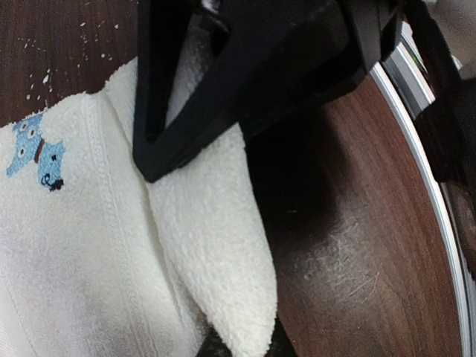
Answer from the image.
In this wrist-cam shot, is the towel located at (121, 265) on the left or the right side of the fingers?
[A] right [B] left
[B] left
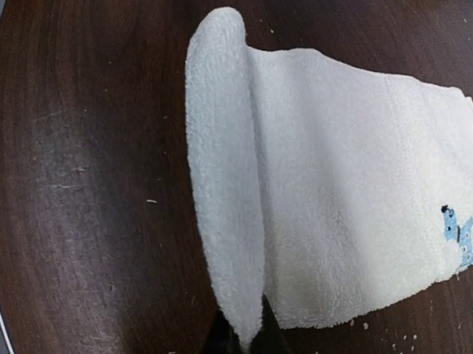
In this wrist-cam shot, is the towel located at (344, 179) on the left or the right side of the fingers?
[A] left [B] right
[B] right
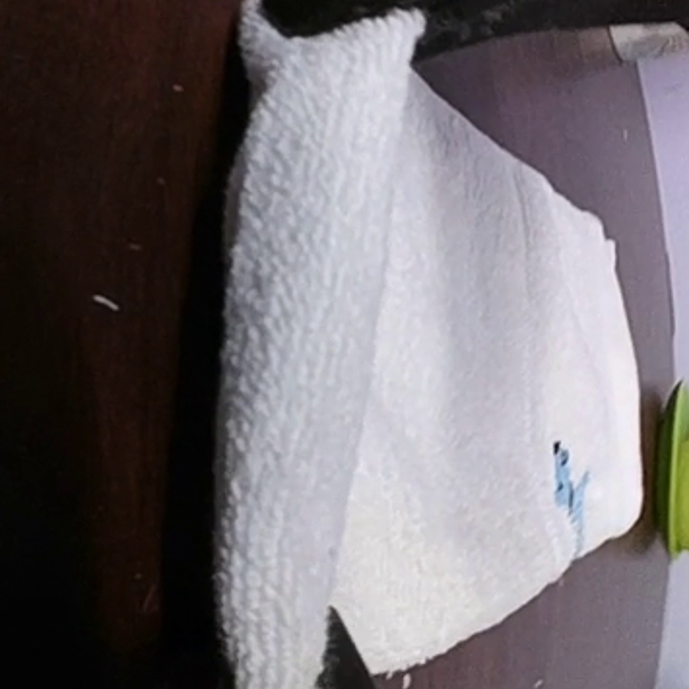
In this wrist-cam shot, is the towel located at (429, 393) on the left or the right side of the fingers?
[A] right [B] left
[A] right
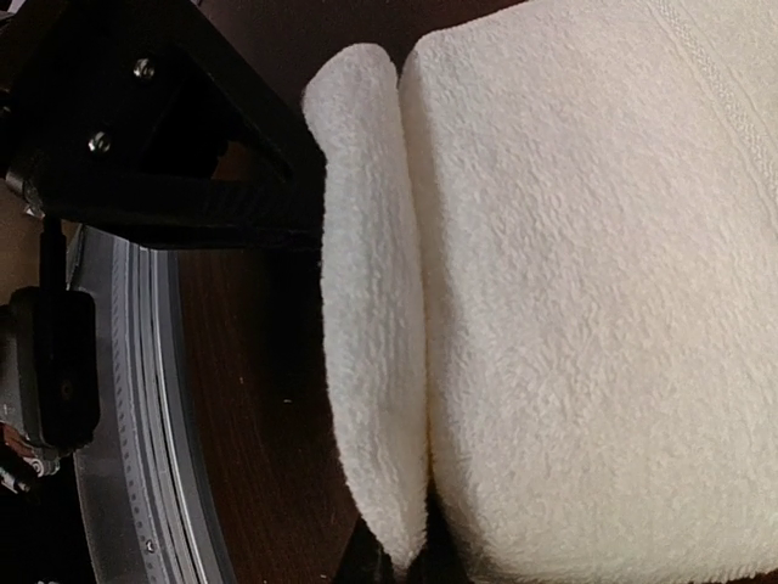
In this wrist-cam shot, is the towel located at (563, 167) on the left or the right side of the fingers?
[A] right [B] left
[A] right
